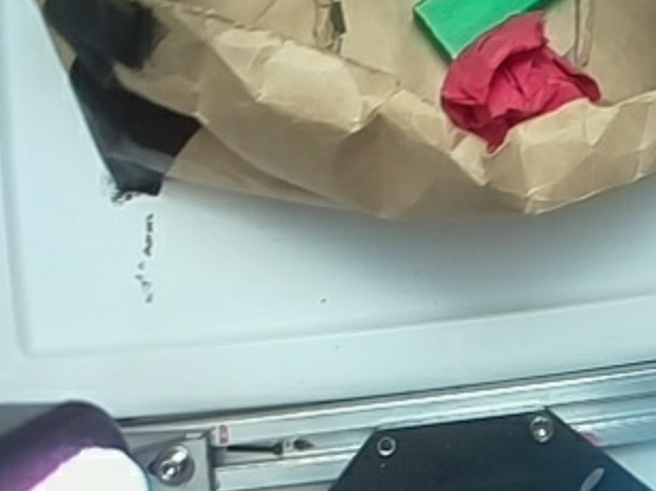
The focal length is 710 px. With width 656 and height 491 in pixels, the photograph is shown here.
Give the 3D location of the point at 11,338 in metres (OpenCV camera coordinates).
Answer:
(-0.132, 0.039, 0.304)

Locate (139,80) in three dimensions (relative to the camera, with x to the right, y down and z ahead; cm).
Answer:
(-5.5, -4.8, 20.7)

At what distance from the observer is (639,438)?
0.893ft

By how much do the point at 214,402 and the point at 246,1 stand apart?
16.6 centimetres

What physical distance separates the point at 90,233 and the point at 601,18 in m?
0.231

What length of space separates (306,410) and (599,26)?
0.649 feet

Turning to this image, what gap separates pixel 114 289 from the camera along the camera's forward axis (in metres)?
0.300

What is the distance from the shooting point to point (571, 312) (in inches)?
10.89

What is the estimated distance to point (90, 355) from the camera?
0.300 meters

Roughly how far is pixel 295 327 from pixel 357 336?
2.5 centimetres

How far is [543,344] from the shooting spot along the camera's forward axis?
278mm

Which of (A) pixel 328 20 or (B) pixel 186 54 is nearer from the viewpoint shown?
(B) pixel 186 54

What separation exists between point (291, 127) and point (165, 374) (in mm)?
143

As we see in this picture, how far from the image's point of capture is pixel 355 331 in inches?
11.29

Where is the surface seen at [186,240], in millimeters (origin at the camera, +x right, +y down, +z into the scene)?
(-58, -2, 296)

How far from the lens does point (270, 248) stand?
0.292 metres

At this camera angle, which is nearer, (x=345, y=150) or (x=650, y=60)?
(x=345, y=150)

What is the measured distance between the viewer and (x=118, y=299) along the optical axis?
29.9cm

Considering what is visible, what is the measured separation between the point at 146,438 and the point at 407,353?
11.1cm

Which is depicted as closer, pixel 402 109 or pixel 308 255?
pixel 402 109

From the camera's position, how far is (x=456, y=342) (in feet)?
0.925
